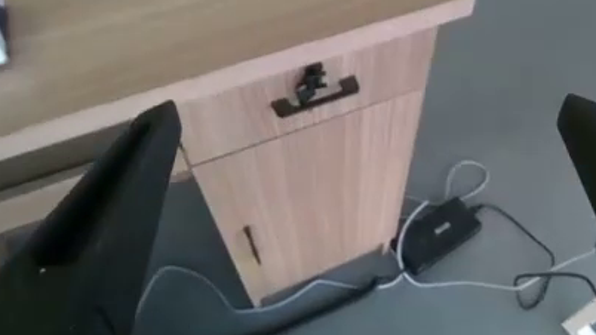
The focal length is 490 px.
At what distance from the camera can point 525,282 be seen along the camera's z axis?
3.494ft

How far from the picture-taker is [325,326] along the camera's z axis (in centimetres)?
102.6

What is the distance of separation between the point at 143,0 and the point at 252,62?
6.44 inches

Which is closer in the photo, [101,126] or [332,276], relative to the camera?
[101,126]

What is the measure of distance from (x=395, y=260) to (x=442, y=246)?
111 millimetres

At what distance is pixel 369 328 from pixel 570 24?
1235 millimetres

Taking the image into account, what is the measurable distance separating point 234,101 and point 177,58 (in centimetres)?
7.4

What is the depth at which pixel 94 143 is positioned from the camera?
1.641 feet

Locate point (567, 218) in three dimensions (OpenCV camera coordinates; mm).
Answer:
(669, 127, 1169)

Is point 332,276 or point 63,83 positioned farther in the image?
point 332,276

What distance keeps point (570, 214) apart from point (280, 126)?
3.040 feet

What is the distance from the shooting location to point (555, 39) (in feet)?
4.943

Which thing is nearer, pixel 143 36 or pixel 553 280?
pixel 143 36

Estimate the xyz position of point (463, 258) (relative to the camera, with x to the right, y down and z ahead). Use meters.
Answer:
(0.380, 0.207, 1.099)

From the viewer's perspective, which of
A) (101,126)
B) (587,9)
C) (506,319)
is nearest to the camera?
(101,126)

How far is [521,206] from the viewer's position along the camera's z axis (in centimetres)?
119.0

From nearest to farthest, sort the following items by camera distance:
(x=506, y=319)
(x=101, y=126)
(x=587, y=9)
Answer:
(x=101, y=126) < (x=506, y=319) < (x=587, y=9)

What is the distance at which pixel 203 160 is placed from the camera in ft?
1.931

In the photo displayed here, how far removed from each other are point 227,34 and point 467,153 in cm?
93.0

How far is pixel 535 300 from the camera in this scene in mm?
1047

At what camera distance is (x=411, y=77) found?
1.971 feet

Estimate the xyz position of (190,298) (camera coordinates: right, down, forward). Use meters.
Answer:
(-0.223, 0.273, 1.054)

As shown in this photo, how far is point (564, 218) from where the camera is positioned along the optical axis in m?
1.169
